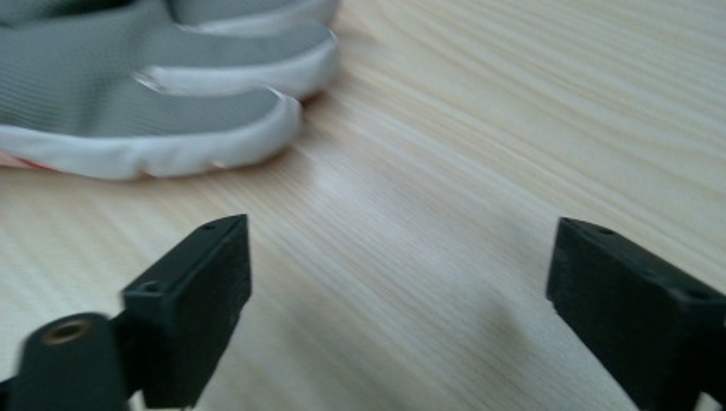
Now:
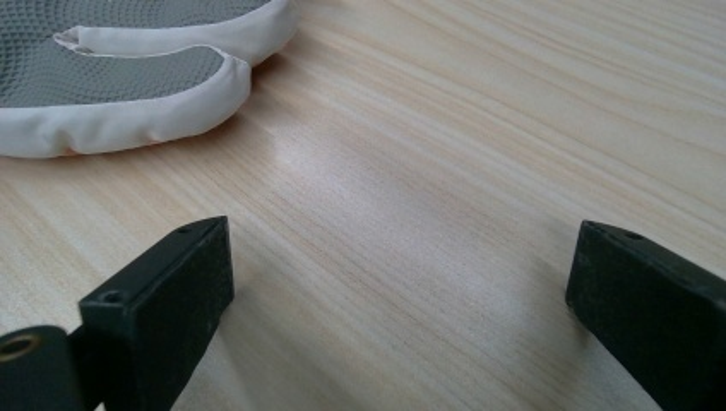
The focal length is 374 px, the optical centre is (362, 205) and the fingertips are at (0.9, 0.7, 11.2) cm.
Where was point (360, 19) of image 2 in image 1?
[391, 56]
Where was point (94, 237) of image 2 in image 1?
[162, 248]
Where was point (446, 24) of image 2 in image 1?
[468, 62]
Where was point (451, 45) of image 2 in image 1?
[473, 82]
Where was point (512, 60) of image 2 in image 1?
[528, 98]
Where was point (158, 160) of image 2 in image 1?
[217, 183]
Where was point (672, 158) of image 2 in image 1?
[668, 192]
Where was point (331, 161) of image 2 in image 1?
[366, 187]
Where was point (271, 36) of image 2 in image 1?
[318, 77]
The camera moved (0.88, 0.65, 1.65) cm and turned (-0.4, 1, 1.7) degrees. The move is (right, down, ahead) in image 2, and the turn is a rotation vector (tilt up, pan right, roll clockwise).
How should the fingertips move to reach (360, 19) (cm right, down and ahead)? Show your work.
Same point in image 1: (391, 56)
Lens distortion: small
Without the rotation = (391, 56) rotated by (0.4, -1, -1.7) degrees = (380, 52)
Parallax in y = 52 - 19 = 33 px
Pixels from centre = 52 - 205 = -153 px
Depth = (focal length * move down - pixels from centre * move ahead) / parallax = (374 * 0.65 - (-153) * 1.65) / 33 = (243.1 - (-252.45)) / 33 = 495.55 / 33 = 15.0 cm
Right of the camera = (x - centre x) * depth / focal length = (360 - 362) * 15.0 / 374 = -0.1 cm
Down from the camera = (y - centre y) * depth / focal length = (19 - 205) * 15.0 / 374 = -7.5 cm
From the fingertips = (right, down, depth) - fingertips = (-0.1, -7.5, 15.0) - (0.9, 0.7, 11.2) = (-1.0, -8.2, 3.8) cm
Between the fingers? no
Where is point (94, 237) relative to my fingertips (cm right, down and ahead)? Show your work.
Same point in image 1: (162, 248)
Lens distortion: small
Without the rotation = (162, 248) rotated by (0.4, -1, -1.7) degrees = (155, 252)
Parallax in x = 155 - 94 = 61 px
Pixels from centre = 155 - 362 = -207 px
Depth = (focal length * move right - pixels from centre * move ahead) / parallax = (374 * 0.88 - (-207) * 1.65) / 61 = (329.12 - (-341.55)) / 61 = 670.67 / 61 = 11.0 cm
Right of the camera = (x - centre x) * depth / focal length = (94 - 362) * 11.0 / 374 = -7.9 cm
Down from the camera = (y - centre y) * depth / focal length = (237 - 205) * 11.0 / 374 = 0.9 cm
From the fingertips = (right, down, depth) - fingertips = (-7.9, 0.9, 11.0) - (0.9, 0.7, 11.2) = (-8.8, 0.2, -0.2) cm
Between the fingers? no
